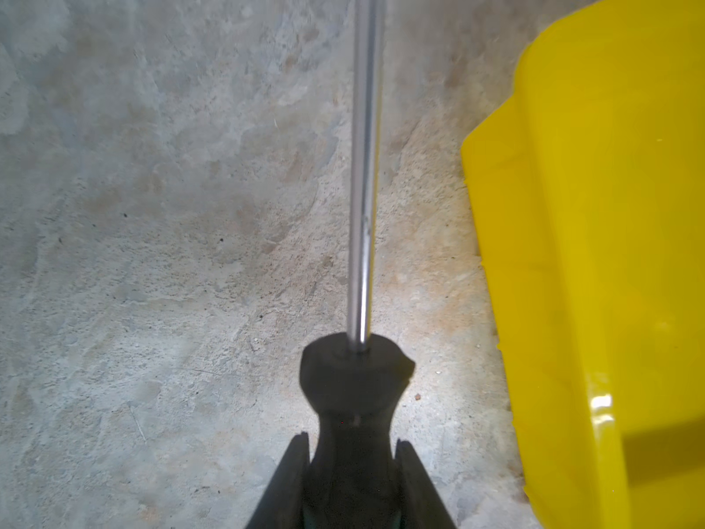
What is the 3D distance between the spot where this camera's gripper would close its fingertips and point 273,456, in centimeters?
11.3

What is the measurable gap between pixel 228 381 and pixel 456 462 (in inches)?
5.74

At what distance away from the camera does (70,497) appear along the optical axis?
0.178m

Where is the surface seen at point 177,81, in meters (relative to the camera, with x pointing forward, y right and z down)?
(0.157, -0.092, -0.090)

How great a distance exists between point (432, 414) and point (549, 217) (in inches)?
5.04

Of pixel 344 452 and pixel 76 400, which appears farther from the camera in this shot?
pixel 76 400

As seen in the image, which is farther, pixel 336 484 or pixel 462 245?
pixel 462 245

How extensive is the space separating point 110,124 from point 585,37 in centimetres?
21.0

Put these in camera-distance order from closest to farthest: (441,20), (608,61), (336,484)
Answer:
1. (336,484)
2. (608,61)
3. (441,20)

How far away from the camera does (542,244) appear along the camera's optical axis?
0.103 meters

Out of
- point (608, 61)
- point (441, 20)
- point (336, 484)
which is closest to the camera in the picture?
point (336, 484)

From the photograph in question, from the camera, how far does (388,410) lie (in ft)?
0.221

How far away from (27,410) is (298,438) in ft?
0.672

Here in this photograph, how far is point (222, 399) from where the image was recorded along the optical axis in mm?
174

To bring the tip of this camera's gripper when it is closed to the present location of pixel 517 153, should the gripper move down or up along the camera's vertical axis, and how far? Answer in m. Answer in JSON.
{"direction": "up", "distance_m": 0.089}

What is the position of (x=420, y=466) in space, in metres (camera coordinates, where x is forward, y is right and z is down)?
(0.067, 0.016, 0.044)

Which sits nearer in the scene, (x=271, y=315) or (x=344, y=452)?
(x=344, y=452)

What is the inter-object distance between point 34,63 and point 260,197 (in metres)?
0.131

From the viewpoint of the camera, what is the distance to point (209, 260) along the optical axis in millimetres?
166

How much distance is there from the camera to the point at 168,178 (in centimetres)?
16.1

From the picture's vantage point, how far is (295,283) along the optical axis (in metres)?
0.168

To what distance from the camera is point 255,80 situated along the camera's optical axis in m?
0.157

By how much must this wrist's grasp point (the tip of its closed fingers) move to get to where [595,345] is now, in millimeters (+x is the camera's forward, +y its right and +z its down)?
(5, 82, -28)

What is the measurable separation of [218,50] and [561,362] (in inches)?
8.14

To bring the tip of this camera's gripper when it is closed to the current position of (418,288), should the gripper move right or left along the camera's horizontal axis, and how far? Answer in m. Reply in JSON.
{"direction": "right", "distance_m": 0.039}

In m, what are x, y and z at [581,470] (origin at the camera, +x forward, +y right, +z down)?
(0.110, 0.087, 0.073)

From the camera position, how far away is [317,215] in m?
0.164
